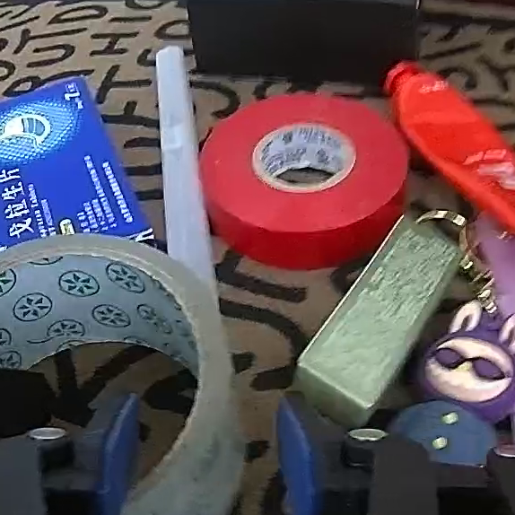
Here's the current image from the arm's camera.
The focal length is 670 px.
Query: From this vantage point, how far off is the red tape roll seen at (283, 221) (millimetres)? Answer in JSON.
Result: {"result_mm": 214}
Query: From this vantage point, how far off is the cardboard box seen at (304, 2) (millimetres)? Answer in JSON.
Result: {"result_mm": 265}
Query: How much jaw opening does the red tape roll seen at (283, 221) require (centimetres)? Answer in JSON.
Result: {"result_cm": 6.9}
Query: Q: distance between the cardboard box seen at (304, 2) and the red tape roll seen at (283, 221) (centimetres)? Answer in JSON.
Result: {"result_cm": 10.7}
